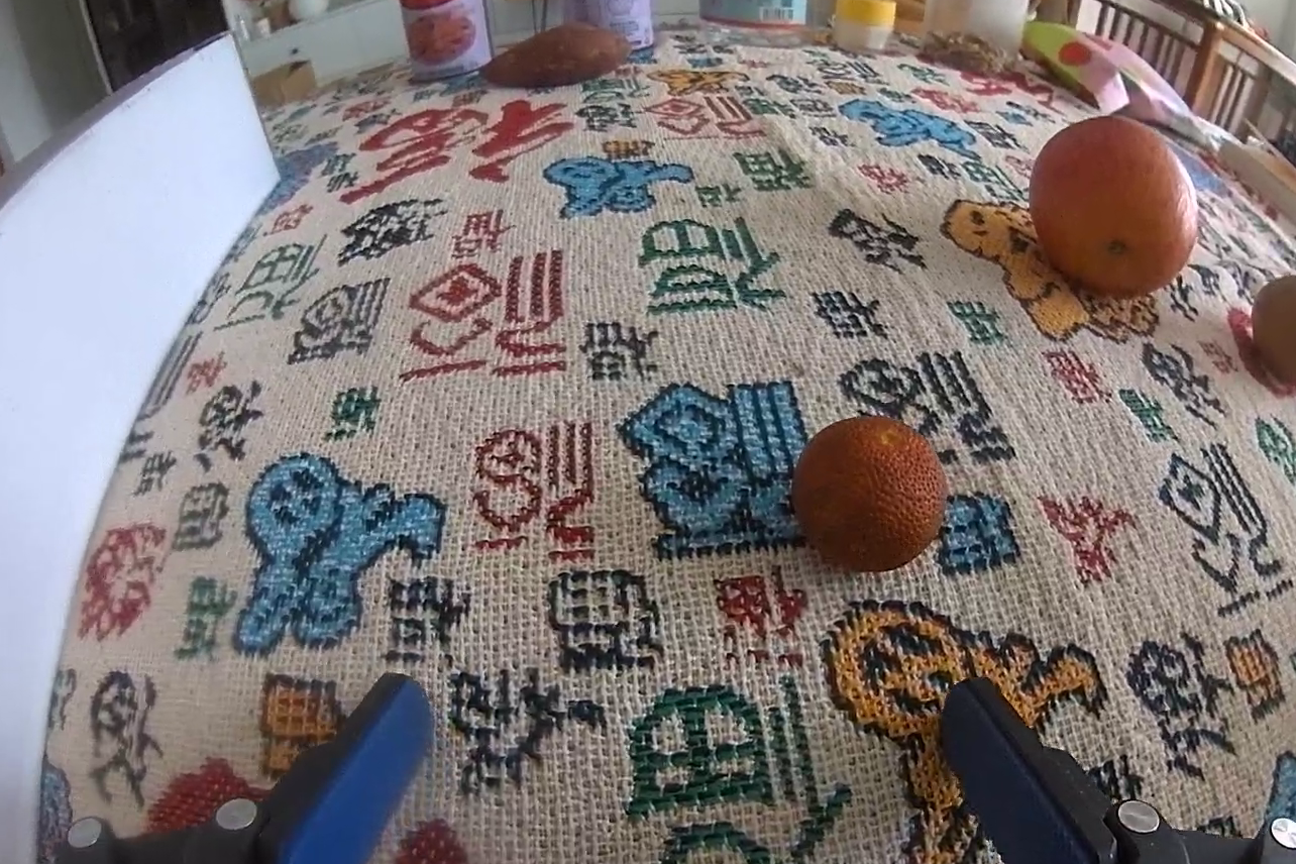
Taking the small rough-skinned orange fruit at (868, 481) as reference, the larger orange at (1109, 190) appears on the right side in the photo.
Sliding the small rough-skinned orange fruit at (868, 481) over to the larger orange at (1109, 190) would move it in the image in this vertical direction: up.
